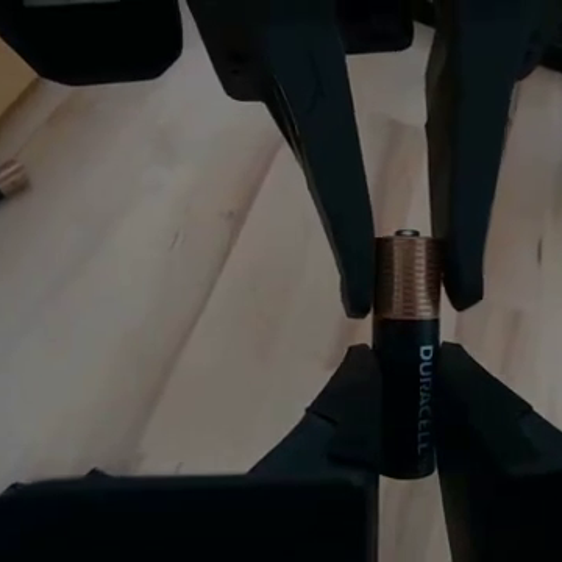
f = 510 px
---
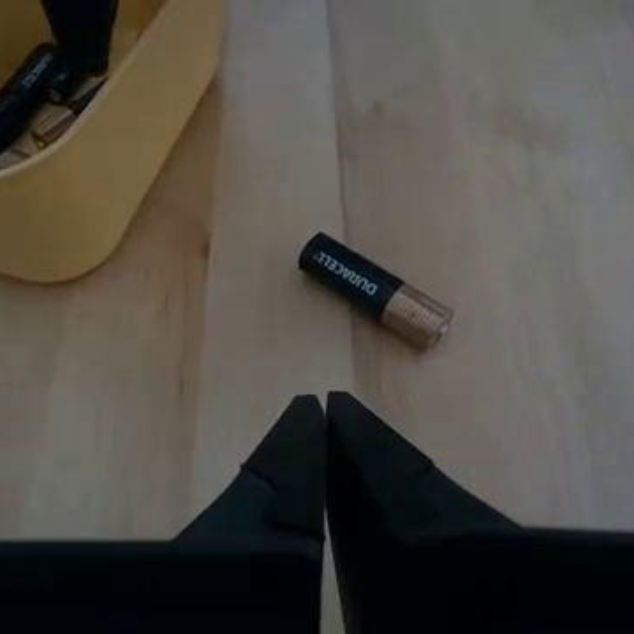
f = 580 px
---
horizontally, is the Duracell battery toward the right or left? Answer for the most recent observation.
right
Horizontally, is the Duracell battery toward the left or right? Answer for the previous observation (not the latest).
right
